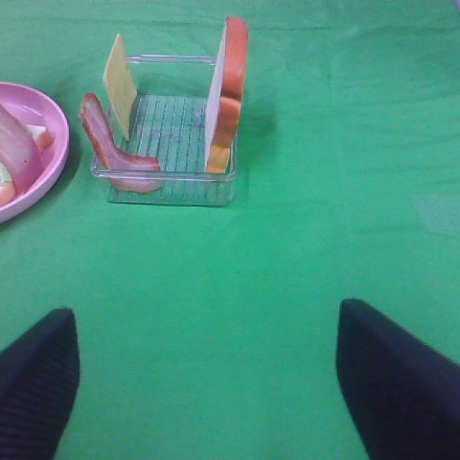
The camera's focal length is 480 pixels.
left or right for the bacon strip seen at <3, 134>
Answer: left
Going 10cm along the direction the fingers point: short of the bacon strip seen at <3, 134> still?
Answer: yes
